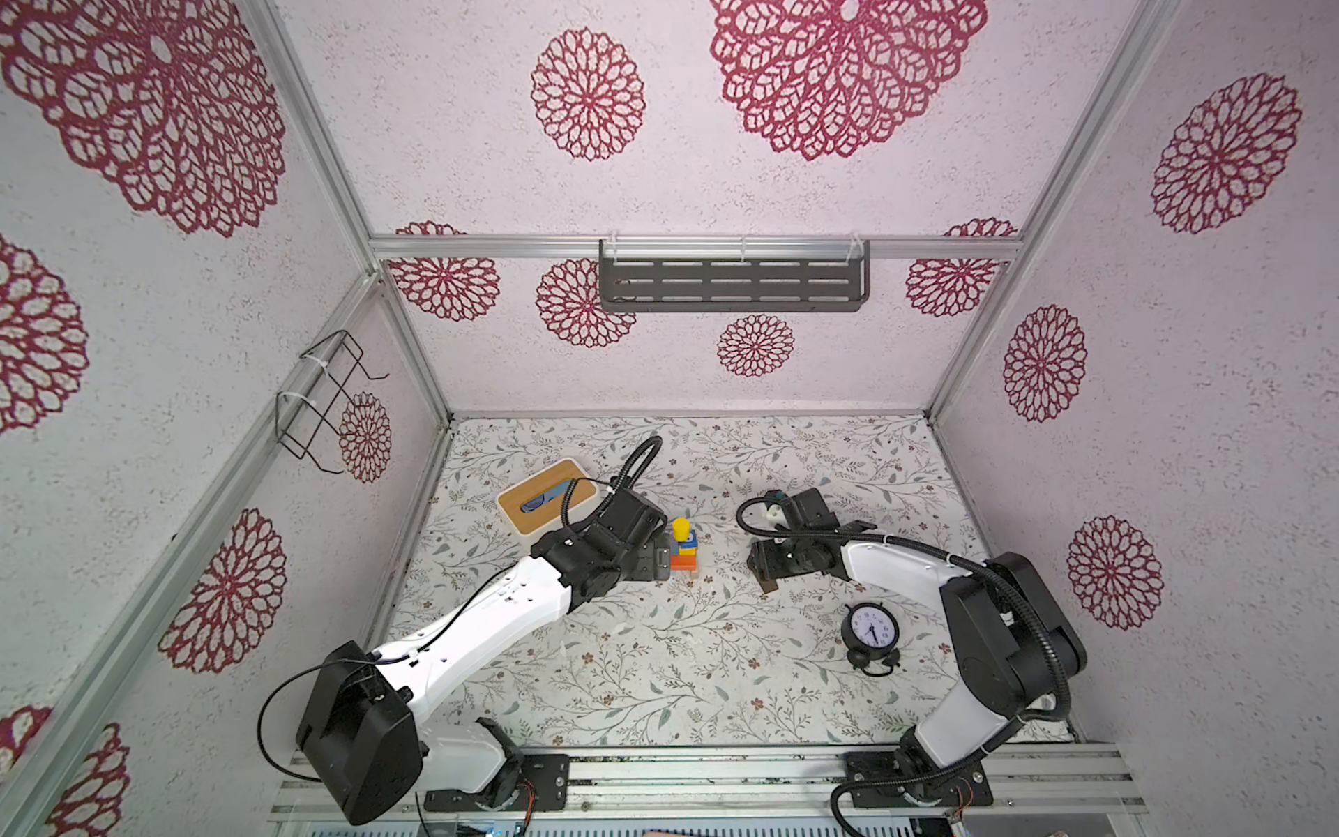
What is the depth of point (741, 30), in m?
0.723
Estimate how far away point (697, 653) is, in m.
0.881
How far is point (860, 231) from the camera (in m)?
0.945
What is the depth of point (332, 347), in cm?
82.2
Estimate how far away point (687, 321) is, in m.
1.102
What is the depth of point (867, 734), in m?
0.802
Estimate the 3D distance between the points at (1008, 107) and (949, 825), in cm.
106.4
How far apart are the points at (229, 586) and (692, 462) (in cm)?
80.3
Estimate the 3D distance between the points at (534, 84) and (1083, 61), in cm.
80.4
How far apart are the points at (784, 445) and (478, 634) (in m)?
0.857
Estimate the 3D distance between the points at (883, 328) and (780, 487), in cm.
40.7
